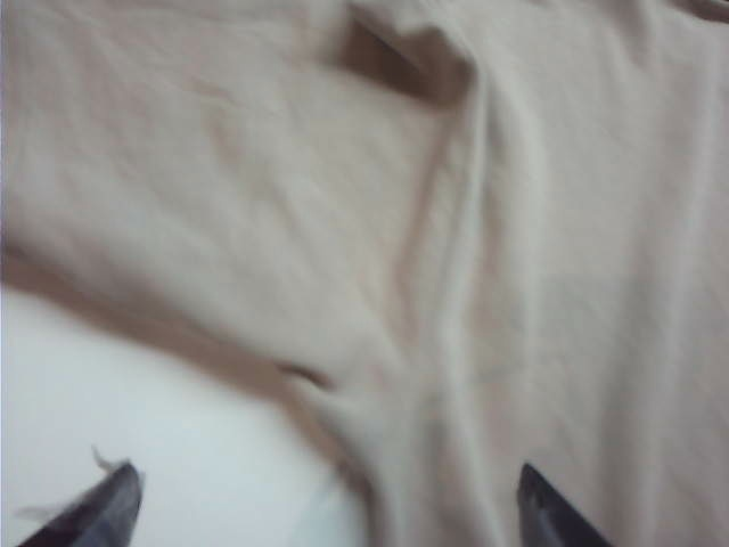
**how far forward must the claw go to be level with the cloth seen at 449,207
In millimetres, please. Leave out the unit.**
159

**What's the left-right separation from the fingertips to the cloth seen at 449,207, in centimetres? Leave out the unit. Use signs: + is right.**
4.2

